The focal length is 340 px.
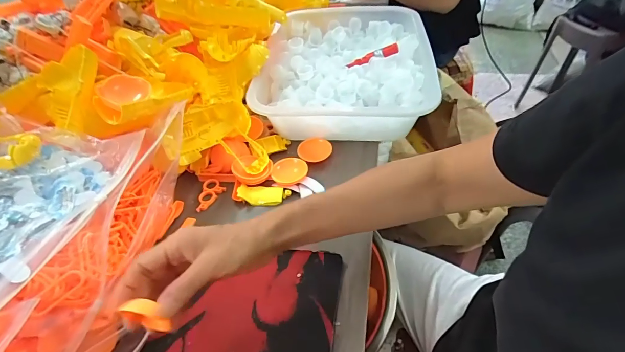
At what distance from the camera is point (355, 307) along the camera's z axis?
0.382 meters

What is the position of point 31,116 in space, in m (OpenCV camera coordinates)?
(-0.433, -0.092, 0.518)

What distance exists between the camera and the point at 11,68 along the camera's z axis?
574mm

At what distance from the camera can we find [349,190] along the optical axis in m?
0.348

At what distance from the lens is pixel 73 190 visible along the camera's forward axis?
0.392 meters

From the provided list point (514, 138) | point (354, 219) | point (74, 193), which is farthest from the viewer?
point (74, 193)

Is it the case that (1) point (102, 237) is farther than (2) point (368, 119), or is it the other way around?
(2) point (368, 119)

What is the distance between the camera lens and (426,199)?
1.194 ft

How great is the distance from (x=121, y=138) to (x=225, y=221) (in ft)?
0.567

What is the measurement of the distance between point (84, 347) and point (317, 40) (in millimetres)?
664

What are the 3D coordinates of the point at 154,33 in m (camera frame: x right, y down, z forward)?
(-0.300, -0.271, 0.640)

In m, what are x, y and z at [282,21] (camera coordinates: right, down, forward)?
(-0.059, -0.304, 0.663)

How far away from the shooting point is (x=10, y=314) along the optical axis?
0.313 meters

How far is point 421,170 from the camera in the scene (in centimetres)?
35.7

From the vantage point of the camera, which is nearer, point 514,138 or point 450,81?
point 514,138

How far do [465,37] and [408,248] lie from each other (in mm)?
740

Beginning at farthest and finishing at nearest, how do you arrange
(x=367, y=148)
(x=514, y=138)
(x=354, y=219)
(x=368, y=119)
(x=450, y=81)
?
1. (x=450, y=81)
2. (x=367, y=148)
3. (x=368, y=119)
4. (x=354, y=219)
5. (x=514, y=138)

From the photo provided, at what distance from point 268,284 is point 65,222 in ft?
0.764

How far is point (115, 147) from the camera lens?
1.404ft

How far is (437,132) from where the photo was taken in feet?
3.149

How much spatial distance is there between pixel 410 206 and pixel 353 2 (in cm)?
80.6

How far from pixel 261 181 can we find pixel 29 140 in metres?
0.278

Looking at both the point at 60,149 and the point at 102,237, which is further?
the point at 60,149
